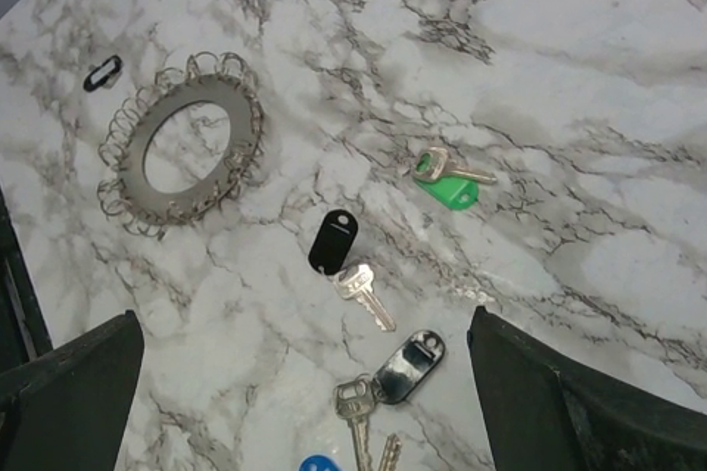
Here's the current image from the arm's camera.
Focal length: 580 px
Operator: Judging by the picture, is the gripper right of the silver key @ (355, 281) or left of it?
a. right
b. left
Robot: b. left
Operator: Using the wrist camera's axes, express the position of the silver key @ (355, 281) relative to the black tag @ (329, 252) as left/right, up/down and forward/back distances.
Robot: right 16mm, down 18mm and forward 1mm
